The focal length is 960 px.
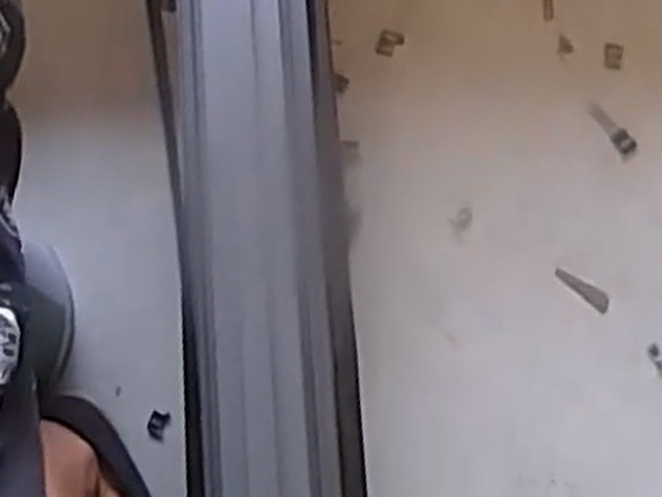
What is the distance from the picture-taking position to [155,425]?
2.055 feet

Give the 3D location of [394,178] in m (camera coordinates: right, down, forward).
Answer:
(0.044, -0.049, 0.663)

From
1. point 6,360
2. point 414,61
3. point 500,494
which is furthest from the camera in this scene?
point 414,61

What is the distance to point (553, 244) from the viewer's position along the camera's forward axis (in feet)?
2.15

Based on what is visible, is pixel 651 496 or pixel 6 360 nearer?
pixel 6 360

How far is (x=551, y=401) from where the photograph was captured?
2.072 feet

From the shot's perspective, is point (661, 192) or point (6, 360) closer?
point (6, 360)

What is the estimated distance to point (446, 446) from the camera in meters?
0.62

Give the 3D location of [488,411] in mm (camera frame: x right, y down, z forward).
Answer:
(103, 106, 630)

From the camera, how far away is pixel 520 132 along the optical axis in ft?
2.21

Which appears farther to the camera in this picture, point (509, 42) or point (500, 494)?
point (509, 42)

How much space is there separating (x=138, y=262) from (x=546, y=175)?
288mm

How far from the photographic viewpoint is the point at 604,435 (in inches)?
24.73

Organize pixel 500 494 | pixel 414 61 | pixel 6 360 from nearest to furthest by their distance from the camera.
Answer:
pixel 6 360 < pixel 500 494 < pixel 414 61

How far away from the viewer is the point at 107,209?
67.0cm

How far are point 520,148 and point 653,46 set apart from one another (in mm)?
123

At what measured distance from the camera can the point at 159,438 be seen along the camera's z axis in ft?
2.06

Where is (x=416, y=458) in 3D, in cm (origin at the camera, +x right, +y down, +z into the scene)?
(5.5, 13.5, 62.1)

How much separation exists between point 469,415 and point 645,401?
11.7cm

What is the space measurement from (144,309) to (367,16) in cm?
26.1

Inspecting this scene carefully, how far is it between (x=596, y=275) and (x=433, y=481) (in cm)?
17.7

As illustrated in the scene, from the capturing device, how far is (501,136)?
2.212 ft
